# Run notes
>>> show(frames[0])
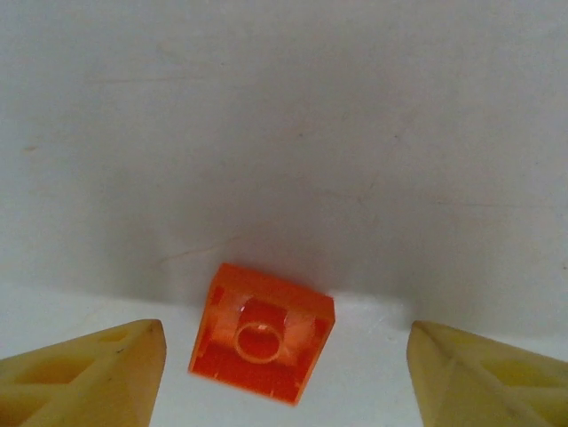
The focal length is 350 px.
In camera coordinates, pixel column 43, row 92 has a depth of 9 cm.
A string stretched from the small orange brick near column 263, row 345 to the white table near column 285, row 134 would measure 6 cm.
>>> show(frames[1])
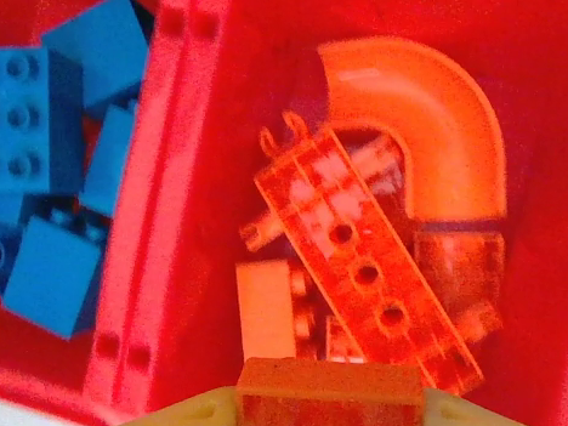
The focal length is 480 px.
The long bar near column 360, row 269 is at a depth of 16 cm.
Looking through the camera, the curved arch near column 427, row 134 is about 16 cm away.
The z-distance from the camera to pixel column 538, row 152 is 17 cm.
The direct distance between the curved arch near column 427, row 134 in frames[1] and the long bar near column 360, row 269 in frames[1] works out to 5 cm.
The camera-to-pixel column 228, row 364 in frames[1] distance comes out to 19 cm.
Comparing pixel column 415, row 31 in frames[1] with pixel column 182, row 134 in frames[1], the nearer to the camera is pixel column 182, row 134 in frames[1].
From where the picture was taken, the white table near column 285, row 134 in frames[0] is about 8 cm away.
